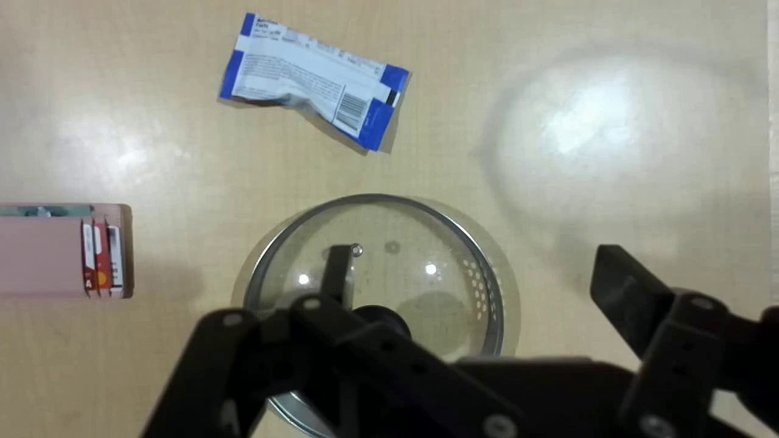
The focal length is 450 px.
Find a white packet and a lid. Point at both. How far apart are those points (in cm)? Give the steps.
White packet: at (304, 76), depth ≈ 35.0 cm
Lid: at (395, 274), depth ≈ 38.0 cm
Offset in the image plane ≈ 17.4 cm
Depth offset = 38.0 − 35.0 = 3.0 cm
Distance = √(offset in the image plane² + depth offset²) = √(17.4² + 3.0²) = 17.7 cm
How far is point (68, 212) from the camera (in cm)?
36.4
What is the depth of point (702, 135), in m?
0.381
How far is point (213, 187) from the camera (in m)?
0.375
